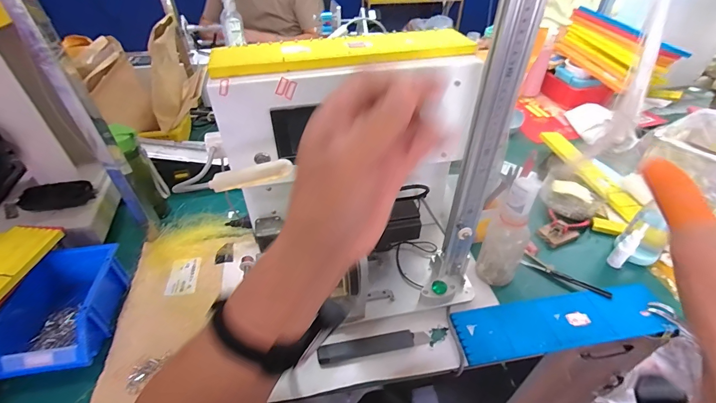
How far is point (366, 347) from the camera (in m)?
0.521
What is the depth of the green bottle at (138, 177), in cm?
69.8
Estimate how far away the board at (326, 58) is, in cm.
47.0
